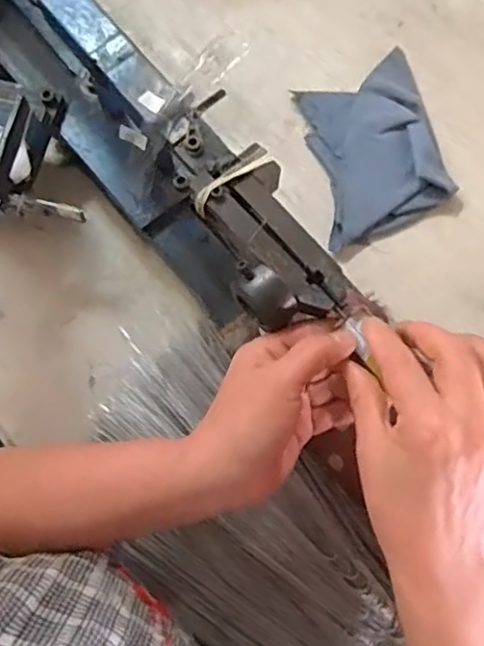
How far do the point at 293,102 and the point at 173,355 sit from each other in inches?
10.33

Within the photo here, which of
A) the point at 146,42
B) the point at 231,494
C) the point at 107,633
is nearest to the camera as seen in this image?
the point at 107,633

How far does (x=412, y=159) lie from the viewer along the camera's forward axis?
1.762ft

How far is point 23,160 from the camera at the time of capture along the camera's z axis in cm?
47.3

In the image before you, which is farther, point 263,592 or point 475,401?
point 263,592

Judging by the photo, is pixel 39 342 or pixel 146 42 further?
pixel 146 42

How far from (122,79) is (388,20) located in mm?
328

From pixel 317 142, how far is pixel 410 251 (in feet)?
0.42

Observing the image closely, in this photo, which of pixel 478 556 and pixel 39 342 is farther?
pixel 39 342

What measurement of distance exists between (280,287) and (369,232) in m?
0.20

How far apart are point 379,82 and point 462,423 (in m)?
0.38

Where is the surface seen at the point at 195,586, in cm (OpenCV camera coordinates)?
(-3.5, 19.7, 46.3)

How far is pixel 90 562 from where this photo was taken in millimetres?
333

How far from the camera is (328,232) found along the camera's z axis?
53.7 centimetres

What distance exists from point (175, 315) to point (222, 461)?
0.21 metres

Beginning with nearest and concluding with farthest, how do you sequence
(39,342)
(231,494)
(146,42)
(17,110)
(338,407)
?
(231,494) < (338,407) < (17,110) < (39,342) < (146,42)

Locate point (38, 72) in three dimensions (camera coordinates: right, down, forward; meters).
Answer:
(-0.179, -0.220, 0.533)

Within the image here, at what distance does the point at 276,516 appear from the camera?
1.488 feet

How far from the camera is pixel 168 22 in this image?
59.6cm

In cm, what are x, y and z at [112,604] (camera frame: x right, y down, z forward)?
(-6.7, 14.4, 31.6)

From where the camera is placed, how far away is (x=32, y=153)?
0.49m

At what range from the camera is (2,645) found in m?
0.26

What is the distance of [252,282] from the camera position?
365 millimetres
